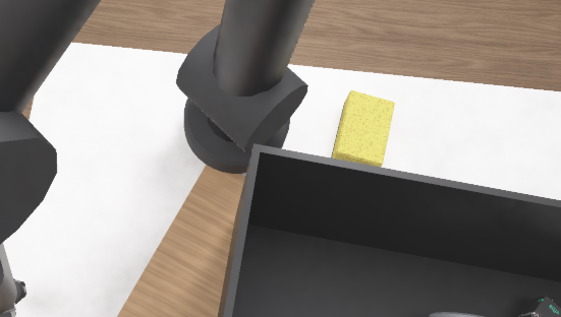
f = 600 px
How far from the camera would you say the sponge seen at (363, 129) is? Use a full sentence. The camera depth at the sponge seen at (363, 129) is 70.8 cm.
How far from the camera would you say the spot at pixel (69, 198) is? Use a full sentence. The camera depth at the spot at pixel (69, 198) is 66.2 cm.
How far from the camera would you say the spot at pixel (343, 282) is? Use a full sentence. The camera depth at the spot at pixel (343, 282) is 66.7 cm.
